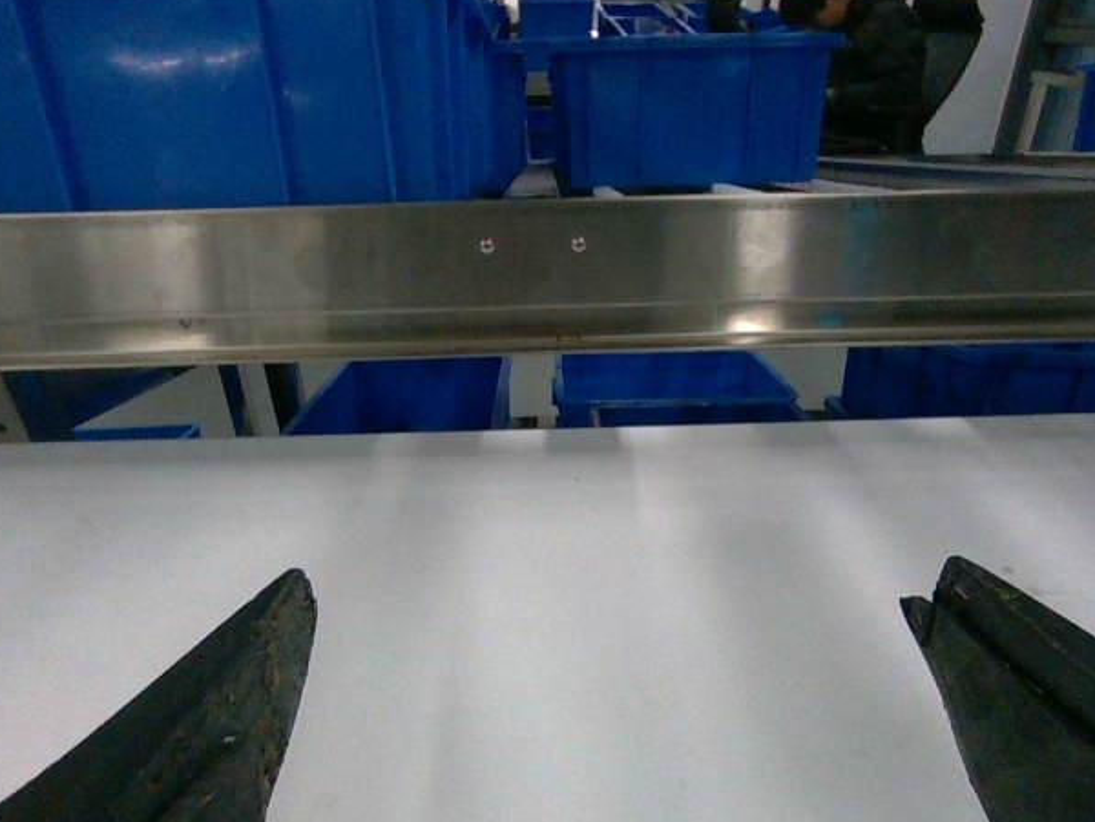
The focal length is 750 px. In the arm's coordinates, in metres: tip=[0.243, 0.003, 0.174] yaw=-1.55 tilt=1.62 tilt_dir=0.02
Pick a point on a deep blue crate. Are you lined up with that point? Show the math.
Deep blue crate: at (234, 86)
Going straight down, the gripper lands: below the picture
Error right in the picture ≈ -0.191 m
Error up in the picture ≈ 0.393 m
Picture right, in the arm's axes = (cos(yaw), sin(yaw)) = (cos(-1.55), sin(-1.55)) = (0.021, -1.000)
Picture up, in the arm's axes = (-sin(yaw), cos(yaw)) = (1.000, 0.021)
Move = error right * picture right + error up * picture up = -0.191 * (0.021, -1.000) + 0.393 * (1.000, 0.021) = (0.389, 0.199) m
Target = tip + move = (0.243, 0.003) + (0.389, 0.199) = (0.632, 0.202) m
Distance to move = sqrt(0.389^2 + 0.199^2) = 0.437 m
Lined up (within 0.02 m)? 0.437 >= 0.02, so no
